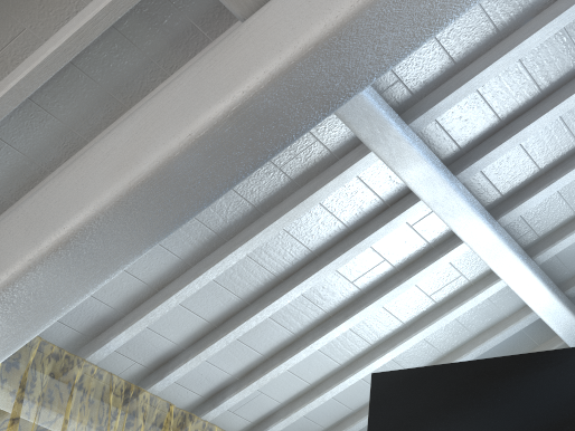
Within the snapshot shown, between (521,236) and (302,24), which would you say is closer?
(302,24)

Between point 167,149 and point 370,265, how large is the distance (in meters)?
1.81

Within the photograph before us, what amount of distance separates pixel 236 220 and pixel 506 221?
1.30 meters

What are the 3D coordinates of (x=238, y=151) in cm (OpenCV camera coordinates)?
(-16, -21, 321)

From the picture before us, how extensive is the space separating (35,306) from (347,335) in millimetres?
2030

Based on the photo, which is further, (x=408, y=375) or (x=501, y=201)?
(x=501, y=201)

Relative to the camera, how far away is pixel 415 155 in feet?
12.8

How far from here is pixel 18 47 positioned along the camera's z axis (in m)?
3.39

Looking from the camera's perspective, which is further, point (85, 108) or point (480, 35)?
point (480, 35)

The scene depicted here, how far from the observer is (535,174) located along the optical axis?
4.58 metres

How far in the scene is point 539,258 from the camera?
4937mm

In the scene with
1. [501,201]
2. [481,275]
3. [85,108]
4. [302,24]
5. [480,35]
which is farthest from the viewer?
[481,275]

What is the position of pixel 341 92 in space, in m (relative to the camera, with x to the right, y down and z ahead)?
(0.17, -0.39, 3.15)

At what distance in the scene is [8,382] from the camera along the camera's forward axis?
9795 mm

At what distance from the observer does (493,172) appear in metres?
4.49

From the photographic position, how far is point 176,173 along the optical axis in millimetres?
3200

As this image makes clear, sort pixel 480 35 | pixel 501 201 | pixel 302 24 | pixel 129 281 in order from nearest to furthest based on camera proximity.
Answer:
pixel 302 24
pixel 480 35
pixel 129 281
pixel 501 201

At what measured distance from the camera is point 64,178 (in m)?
3.40

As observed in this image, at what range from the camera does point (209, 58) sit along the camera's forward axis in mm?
3226

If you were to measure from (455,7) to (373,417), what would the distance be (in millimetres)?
1858

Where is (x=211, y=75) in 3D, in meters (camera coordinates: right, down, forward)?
(-0.24, -0.45, 3.18)

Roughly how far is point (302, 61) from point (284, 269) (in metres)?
1.71

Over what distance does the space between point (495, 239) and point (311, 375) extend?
137cm
